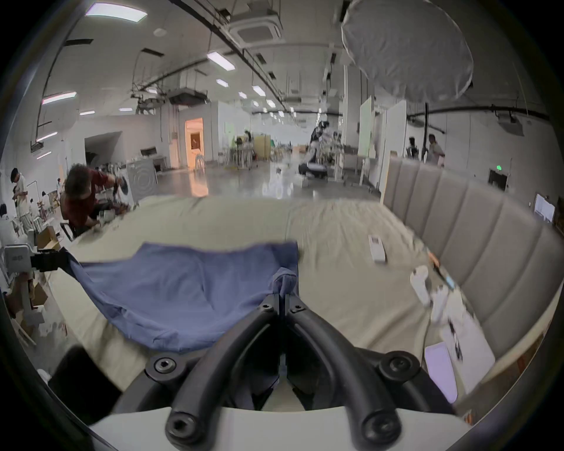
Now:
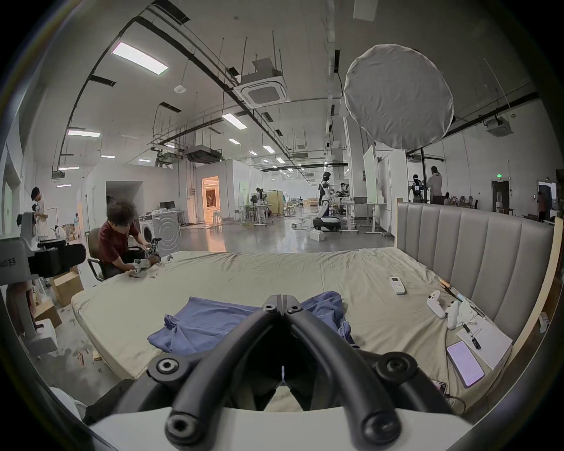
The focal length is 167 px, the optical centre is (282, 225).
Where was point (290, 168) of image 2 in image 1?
[281, 112]
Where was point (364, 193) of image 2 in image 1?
[355, 144]
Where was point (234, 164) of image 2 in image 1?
[220, 106]
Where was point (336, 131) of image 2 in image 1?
[334, 80]
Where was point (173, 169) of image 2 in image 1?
[155, 115]
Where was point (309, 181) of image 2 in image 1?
[300, 127]
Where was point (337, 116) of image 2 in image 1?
[337, 65]
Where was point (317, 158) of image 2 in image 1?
[311, 104]
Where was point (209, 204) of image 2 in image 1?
[193, 147]
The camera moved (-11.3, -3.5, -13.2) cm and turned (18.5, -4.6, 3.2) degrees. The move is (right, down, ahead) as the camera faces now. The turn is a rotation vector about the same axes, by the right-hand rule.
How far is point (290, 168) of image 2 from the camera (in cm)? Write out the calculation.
Match in image 1: (281, 112)
Lens distortion: too large to triangulate
Depth by eye ≈ 758.6 cm
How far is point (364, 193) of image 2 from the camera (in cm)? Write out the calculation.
Match in image 1: (355, 144)
Lens distortion: too large to triangulate
Depth by eye ≈ 542.0 cm
